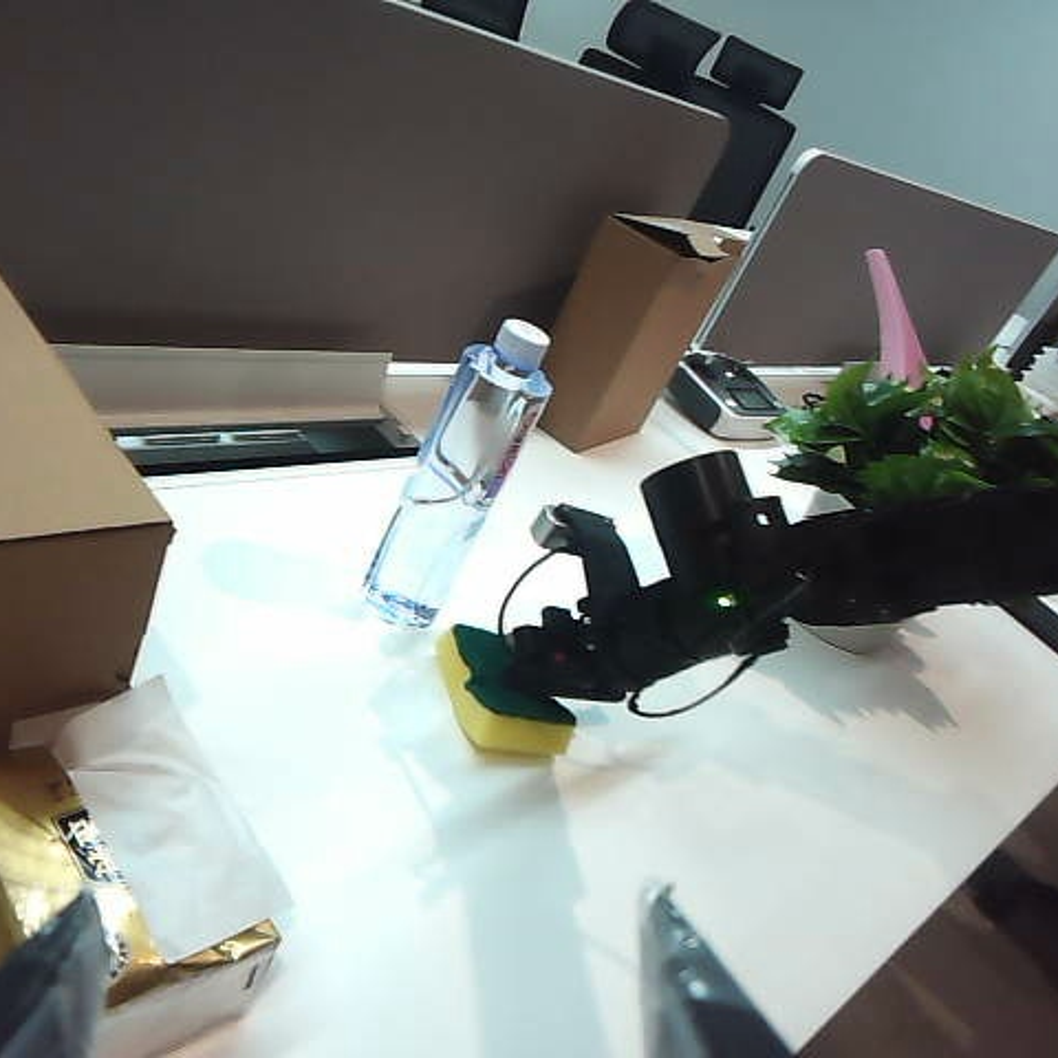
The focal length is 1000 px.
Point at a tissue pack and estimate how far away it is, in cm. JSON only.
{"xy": [12, 847], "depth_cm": 40.7}
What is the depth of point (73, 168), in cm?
69.6
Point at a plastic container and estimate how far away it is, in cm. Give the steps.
Position in the image: (497, 397)
Opposite edges: (419, 452), (496, 490)
Size in the image = √((496 - 419)² + (490 - 452)²) = 86 px
Real size ≈ 5.8 cm
Depth = focal length · real size / size in the image = 1000 · 5.8 / 86 = 67.4 cm
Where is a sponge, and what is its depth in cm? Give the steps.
Position in the image: (501, 717)
Opposite edges: (440, 640), (549, 755)
Size in the image = √((549 - 440)² + (755 - 640)²) = 158 px
Real size ≈ 10.5 cm
Depth = focal length · real size / size in the image = 1000 · 10.5 / 158 = 66.5 cm
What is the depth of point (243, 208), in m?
0.80
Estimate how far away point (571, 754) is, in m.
0.68
